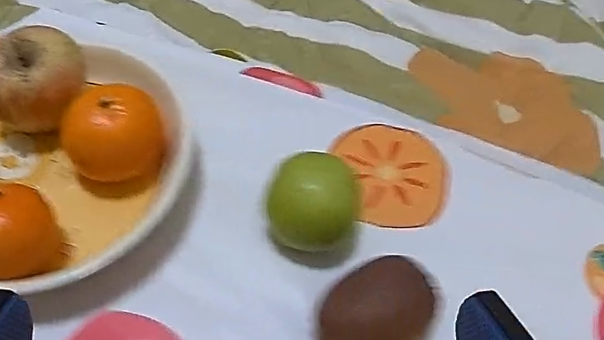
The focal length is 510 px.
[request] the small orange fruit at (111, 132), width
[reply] 6.2 centimeters
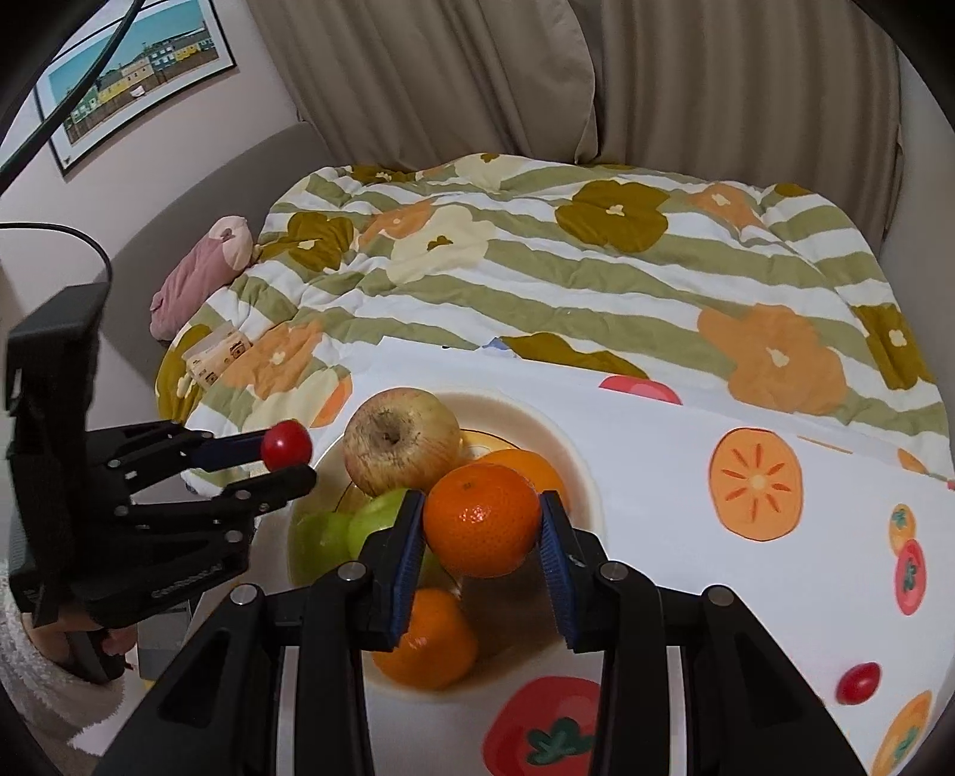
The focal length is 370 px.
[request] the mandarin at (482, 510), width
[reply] 3.4 centimeters
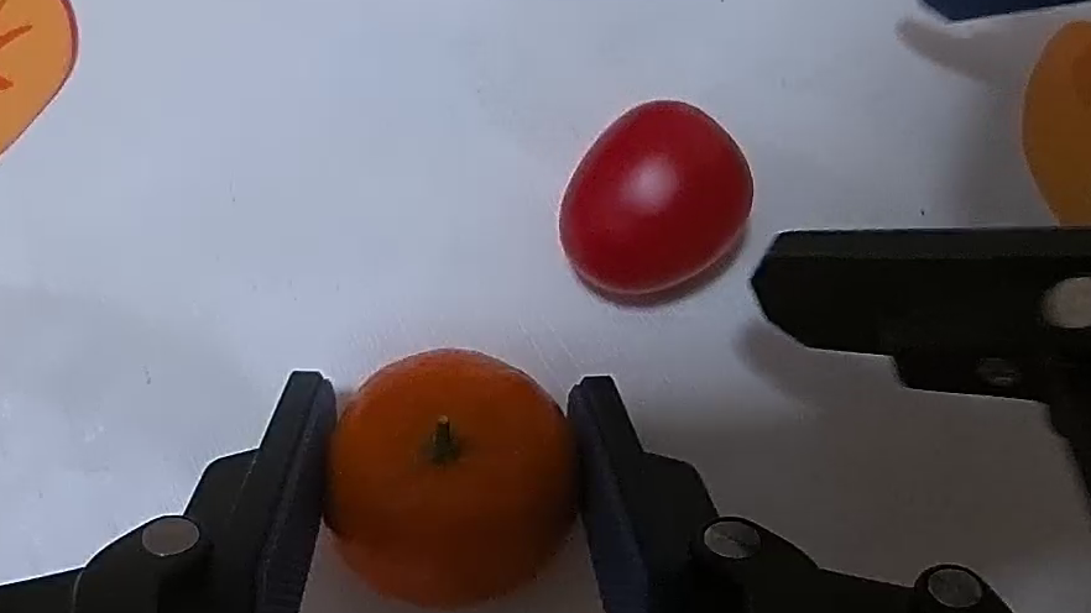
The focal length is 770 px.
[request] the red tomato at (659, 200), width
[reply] 3.6 centimeters
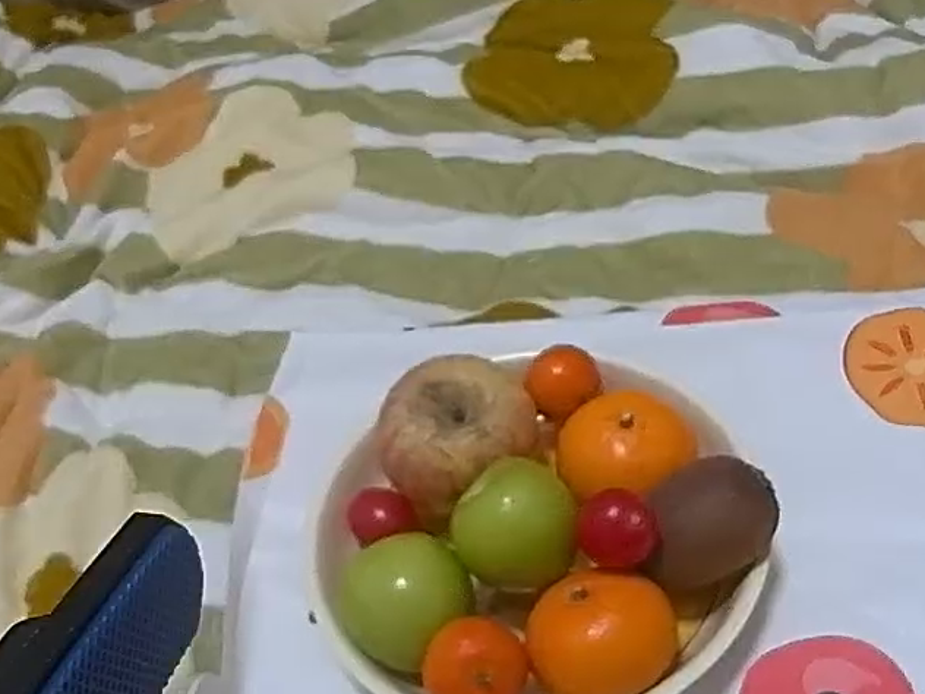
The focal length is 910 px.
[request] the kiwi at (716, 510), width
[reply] 4.9 centimeters
